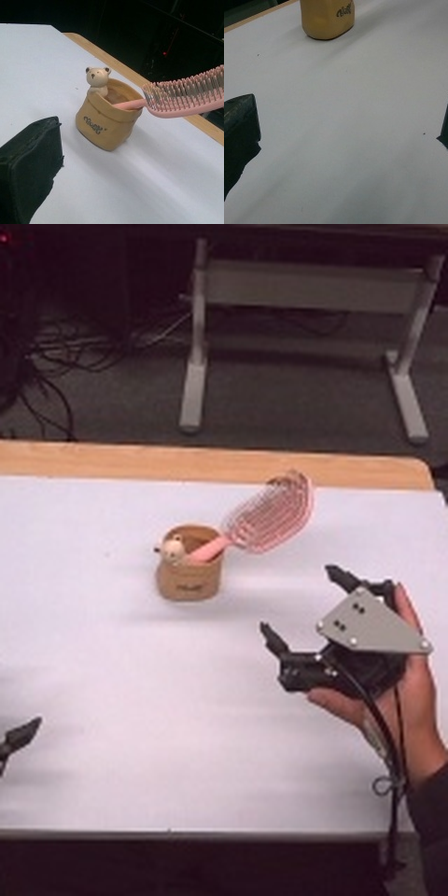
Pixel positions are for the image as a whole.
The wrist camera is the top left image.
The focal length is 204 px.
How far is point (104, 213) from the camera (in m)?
0.219
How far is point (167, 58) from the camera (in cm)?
204.1
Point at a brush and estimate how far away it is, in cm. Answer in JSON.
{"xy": [203, 91], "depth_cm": 19.7}
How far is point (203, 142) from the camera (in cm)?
39.3
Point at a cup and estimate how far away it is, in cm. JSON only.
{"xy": [107, 122], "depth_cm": 26.1}
